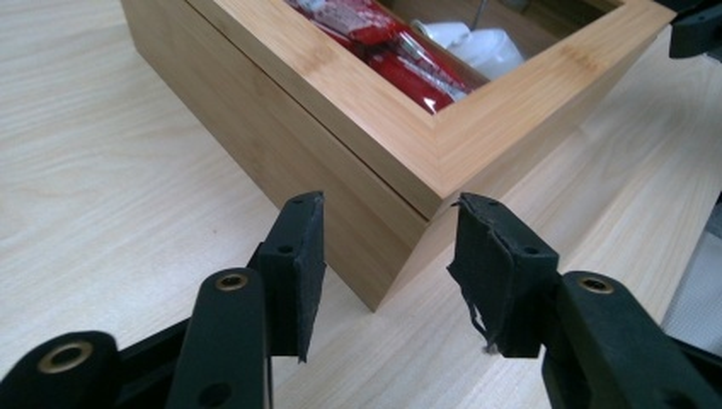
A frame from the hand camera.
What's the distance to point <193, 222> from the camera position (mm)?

Roughly 177 millimeters

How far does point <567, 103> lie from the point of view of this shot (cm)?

Roughly 14.4 centimeters

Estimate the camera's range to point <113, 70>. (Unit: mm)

Roughly 228 millimeters

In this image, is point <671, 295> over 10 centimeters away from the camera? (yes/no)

Yes

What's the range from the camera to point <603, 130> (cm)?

Roughly 28.6 centimeters

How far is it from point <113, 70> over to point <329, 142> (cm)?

Roughly 18.7 centimeters

